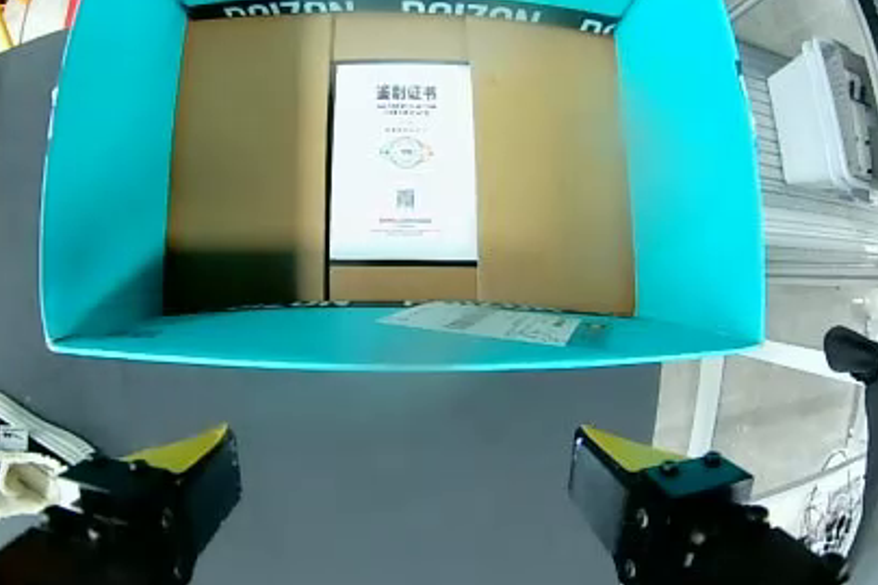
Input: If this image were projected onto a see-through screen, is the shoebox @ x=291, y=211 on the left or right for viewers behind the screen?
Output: right
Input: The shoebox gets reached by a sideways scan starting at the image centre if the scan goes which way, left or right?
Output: left
